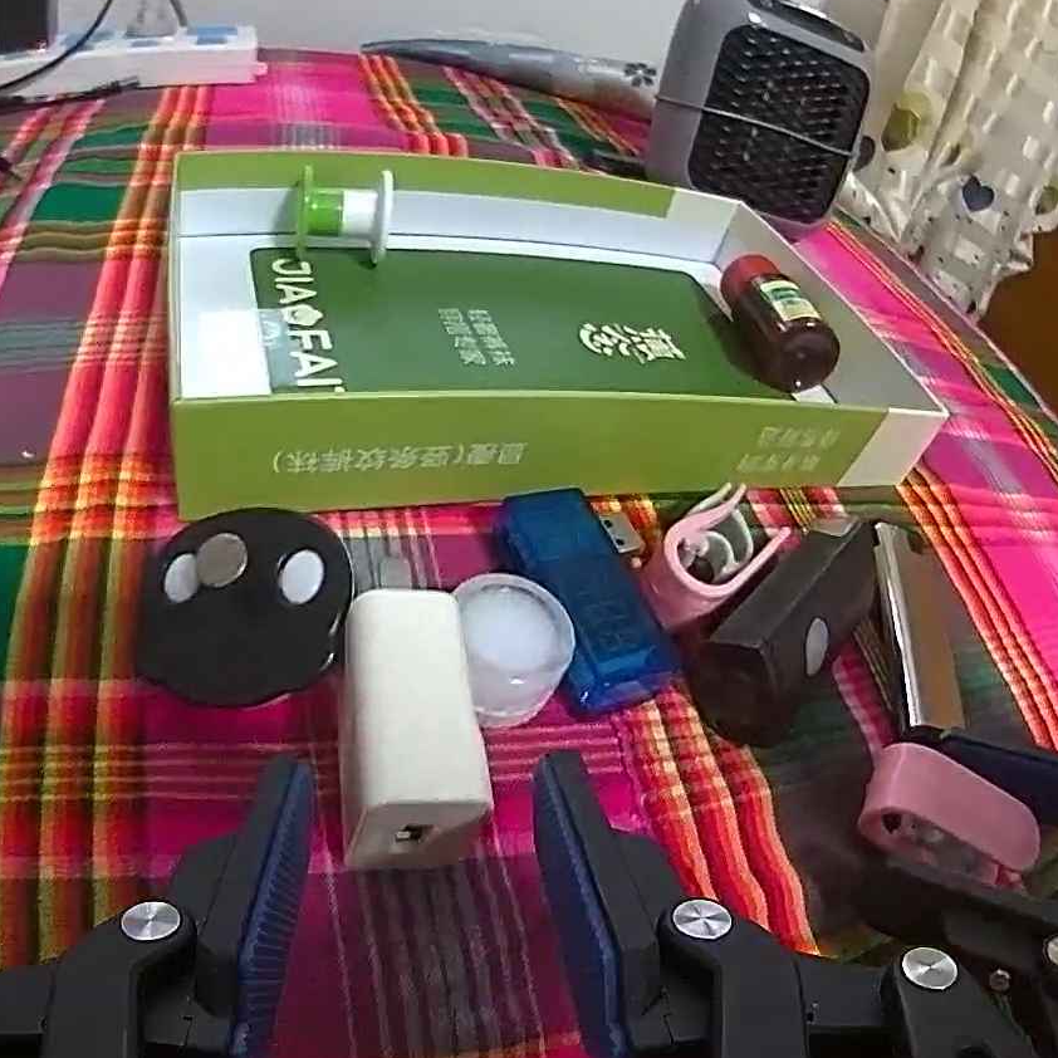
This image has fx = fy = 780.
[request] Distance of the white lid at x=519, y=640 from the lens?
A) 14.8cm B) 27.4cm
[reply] A)
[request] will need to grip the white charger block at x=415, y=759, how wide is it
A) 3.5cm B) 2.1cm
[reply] B)
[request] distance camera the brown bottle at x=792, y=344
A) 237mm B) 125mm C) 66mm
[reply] A)
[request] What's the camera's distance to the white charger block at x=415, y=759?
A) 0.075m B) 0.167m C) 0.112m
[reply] C)
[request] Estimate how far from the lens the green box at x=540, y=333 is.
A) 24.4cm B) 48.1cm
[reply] A)
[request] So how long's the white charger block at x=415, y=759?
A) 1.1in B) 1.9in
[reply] B)
